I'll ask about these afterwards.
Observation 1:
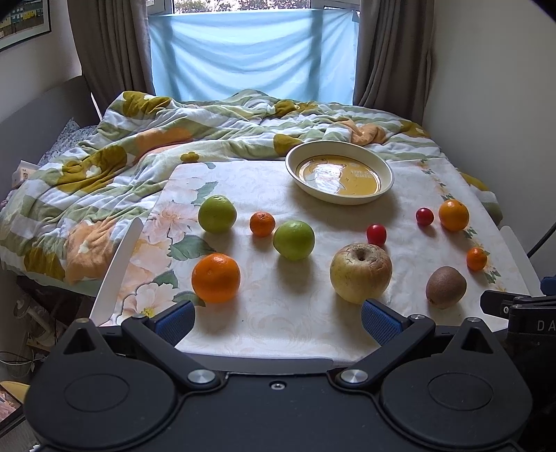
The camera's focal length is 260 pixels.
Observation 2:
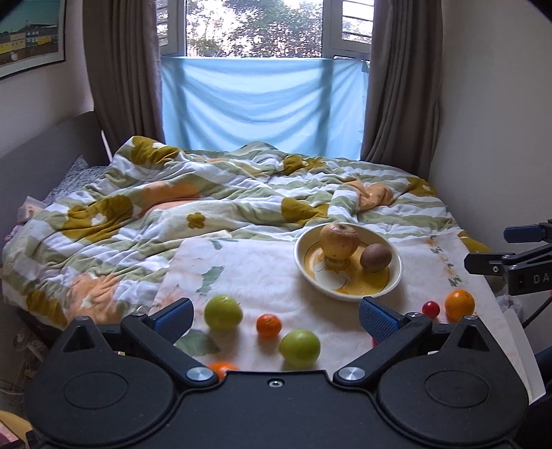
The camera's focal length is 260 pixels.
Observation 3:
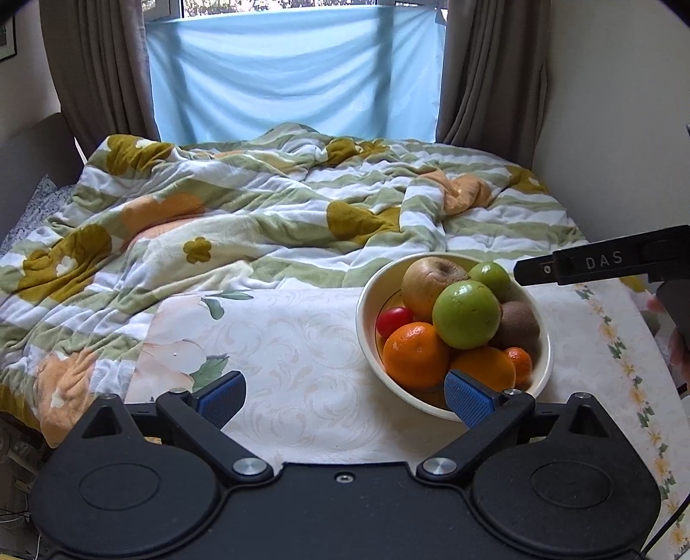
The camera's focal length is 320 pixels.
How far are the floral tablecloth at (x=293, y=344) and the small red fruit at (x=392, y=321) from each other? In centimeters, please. 9.7
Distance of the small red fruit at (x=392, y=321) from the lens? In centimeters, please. 28.4
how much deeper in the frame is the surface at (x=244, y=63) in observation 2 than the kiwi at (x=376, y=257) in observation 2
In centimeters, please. 83.5
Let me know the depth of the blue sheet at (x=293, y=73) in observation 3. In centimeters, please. 110.0
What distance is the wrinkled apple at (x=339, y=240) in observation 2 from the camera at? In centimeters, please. 42.5
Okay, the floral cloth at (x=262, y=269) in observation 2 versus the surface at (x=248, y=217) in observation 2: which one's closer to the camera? floral cloth at (x=262, y=269) in observation 2
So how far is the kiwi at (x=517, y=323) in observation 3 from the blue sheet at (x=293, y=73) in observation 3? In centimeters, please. 134.6
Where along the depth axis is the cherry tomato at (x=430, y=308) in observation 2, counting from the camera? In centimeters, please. 35.3
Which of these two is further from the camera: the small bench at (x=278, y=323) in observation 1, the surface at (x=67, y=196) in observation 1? surface at (x=67, y=196) in observation 1
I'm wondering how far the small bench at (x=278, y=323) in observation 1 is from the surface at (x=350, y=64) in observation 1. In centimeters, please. 166.2
